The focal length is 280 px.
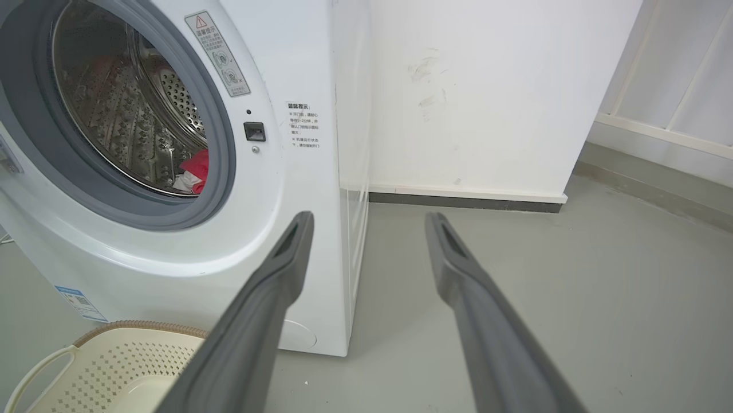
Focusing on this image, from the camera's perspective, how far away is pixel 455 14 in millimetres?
727

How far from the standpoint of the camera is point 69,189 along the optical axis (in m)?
0.420

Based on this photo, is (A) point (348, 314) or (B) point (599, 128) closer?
(A) point (348, 314)

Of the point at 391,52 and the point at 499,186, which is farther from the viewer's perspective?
the point at 499,186

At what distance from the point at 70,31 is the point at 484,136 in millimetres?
964

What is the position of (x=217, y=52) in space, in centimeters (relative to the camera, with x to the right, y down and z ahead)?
(-15.0, -15.4, 28.6)

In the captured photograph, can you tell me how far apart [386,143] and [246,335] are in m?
0.915

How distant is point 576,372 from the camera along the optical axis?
55.4cm

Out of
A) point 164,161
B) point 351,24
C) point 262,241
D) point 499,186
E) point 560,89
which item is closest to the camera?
point 351,24

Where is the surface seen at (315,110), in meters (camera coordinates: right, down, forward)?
(-0.050, -0.094, 0.290)

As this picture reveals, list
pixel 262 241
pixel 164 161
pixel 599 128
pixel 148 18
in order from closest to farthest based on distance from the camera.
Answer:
1. pixel 148 18
2. pixel 262 241
3. pixel 164 161
4. pixel 599 128

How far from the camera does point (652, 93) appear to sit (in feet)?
3.607

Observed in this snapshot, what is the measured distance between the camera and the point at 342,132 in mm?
333

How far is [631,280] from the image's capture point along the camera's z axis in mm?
748

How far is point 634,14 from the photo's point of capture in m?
0.671

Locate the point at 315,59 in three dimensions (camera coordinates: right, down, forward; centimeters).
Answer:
(-4.5, -13.3, 26.3)

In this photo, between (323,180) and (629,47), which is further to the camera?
(629,47)

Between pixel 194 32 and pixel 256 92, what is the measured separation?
7.8cm

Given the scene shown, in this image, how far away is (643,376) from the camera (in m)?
0.541

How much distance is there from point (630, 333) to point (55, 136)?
3.883 feet

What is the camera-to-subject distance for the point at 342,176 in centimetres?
34.7

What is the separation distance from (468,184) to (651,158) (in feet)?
3.222

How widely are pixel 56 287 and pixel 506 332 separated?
33.03 inches
